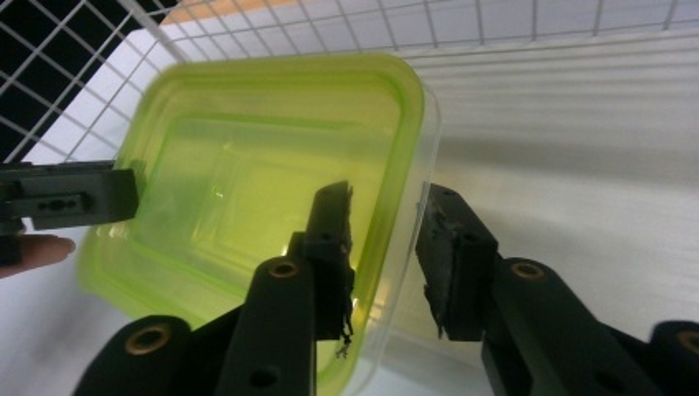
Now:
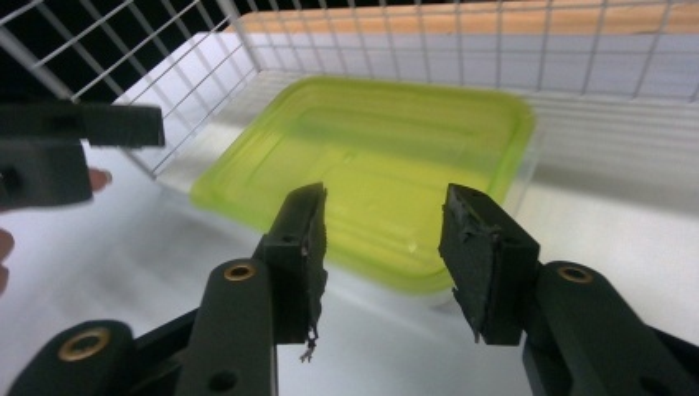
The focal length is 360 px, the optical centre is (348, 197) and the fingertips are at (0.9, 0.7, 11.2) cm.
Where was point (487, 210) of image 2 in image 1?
[330, 285]
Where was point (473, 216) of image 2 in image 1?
[306, 286]
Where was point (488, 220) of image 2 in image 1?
[327, 332]
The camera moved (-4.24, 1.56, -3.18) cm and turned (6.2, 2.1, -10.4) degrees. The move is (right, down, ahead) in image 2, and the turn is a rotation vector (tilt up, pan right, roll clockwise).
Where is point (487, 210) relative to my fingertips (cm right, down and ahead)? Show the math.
Match in image 1: (330, 285)
Lens distortion: small
Corrected for the turn = (330, 285) rotated by (-6.2, -2.1, 10.4) degrees = (296, 322)
Parallax in x = 296 − 487 = -191 px
Pixels from centre = 296 − 348 = -52 px
Depth = (focal length × move right − pixels from centre × move ahead) / parallax = (360 × (-4.24) − (-52) × (-3.18)) / (-191) = (-1526.4 − 165.36) / (-191) = -1691.76 / (-191) = 8.9 cm
Right of the camera = (x − centre x) × depth / focal length = (487 − 348) × 8.9 / 360 = 3.4 cm
Down from the camera = (y − centre y) × depth / focal length = (210 − 197) × 8.9 / 360 = 0.3 cm
Offset = (right, down, depth) − fingertips = (3.4, 0.3, 8.9) − (0.9, 0.7, 11.2) = (2.5, -0.4, -2.3) cm
Would the fingertips close on that exact spot? maybe
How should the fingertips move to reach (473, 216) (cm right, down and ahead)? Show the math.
Match in image 1: (306, 286)
Lens distortion: small
Corrected for the turn = (306, 286) rotated by (-6.2, -2.1, 10.4) degrees = (271, 318)
Parallax in x = 271 − 473 = -202 px
Pixels from centre = 271 − 348 = -77 px
Depth = (focal length × move right − pixels from centre × move ahead) / parallax = (360 × (-4.24) − (-77) × (-3.18)) / (-202) = (-1526.4 − 244.86) / (-202) = -1771.26 / (-202) = 8.8 cm
Right of the camera = (x − centre x) × depth / focal length = (473 − 348) × 8.8 / 360 = 3.1 cm
Down from the camera = (y − centre y) × depth / focal length = (216 − 197) × 8.8 / 360 = 0.5 cm
Offset = (right, down, depth) − fingertips = (3.1, 0.5, 8.8) − (0.9, 0.7, 11.2) = (2.2, -0.2, -2.4) cm
Would the fingertips close on that exact spot? maybe
